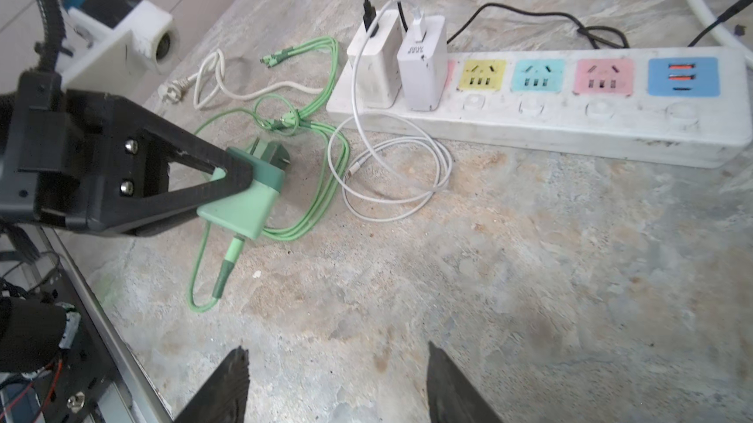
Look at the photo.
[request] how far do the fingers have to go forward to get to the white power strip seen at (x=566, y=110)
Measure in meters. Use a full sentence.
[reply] Projected onto the approach axis, the distance from the fingertips to the white power strip seen at (x=566, y=110) comes to 0.16 m.
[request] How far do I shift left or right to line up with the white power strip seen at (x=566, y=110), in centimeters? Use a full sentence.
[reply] To be in line with the white power strip seen at (x=566, y=110), the fingertips should slide 18 cm right.
